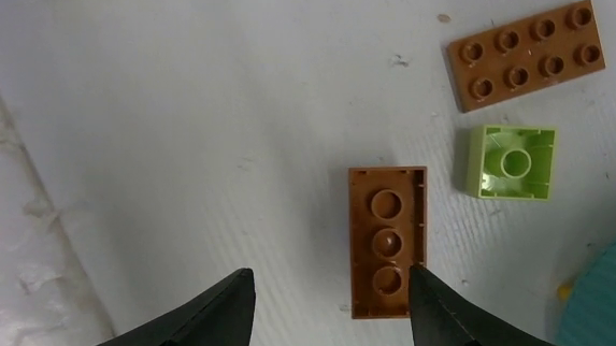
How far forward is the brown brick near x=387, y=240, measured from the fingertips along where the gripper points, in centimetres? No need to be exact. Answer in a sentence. The gripper's remaining advance to be level with the brown brick near x=387, y=240 is 3 centimetres.
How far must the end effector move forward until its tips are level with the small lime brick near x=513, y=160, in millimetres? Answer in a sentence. Counting only the direction the gripper points, the small lime brick near x=513, y=160 is ahead of the jaw tips by 57 millimetres.
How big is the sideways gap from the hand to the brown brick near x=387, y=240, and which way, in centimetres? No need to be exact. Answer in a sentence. Measured left/right from the fingertips, the brown brick near x=387, y=240 sits 2 centimetres to the right.
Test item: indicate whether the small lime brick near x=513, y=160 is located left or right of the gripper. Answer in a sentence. Relative to the end effector, the small lime brick near x=513, y=160 falls on the right.
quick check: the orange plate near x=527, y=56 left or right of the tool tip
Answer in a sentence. The orange plate near x=527, y=56 lies to the gripper's right.
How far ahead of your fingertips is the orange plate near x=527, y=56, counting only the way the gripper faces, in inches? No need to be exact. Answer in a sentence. In the gripper's forward direction, the gap from the tips to the orange plate near x=527, y=56 measures 4 inches.
